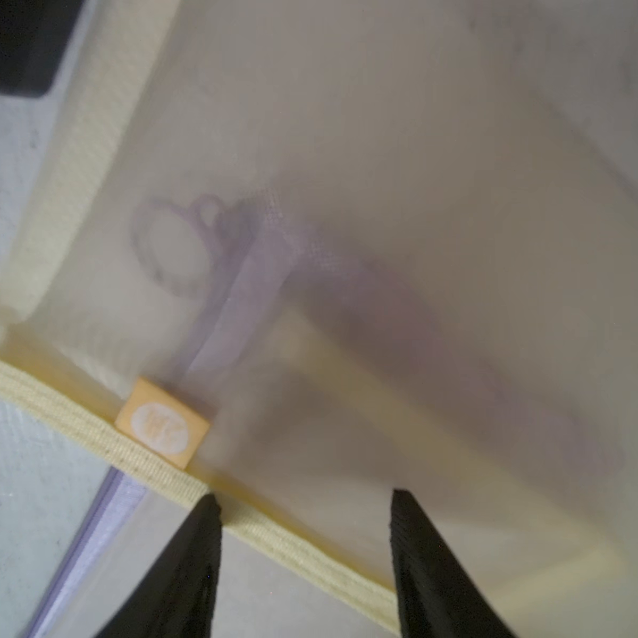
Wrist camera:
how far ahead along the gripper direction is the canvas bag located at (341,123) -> The canvas bag located at (341,123): 2.4 centimetres.
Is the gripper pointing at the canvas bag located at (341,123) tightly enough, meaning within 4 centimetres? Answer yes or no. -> No
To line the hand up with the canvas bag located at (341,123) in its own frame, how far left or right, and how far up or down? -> It's 0.8 centimetres right and 8.8 centimetres up in the gripper's frame.
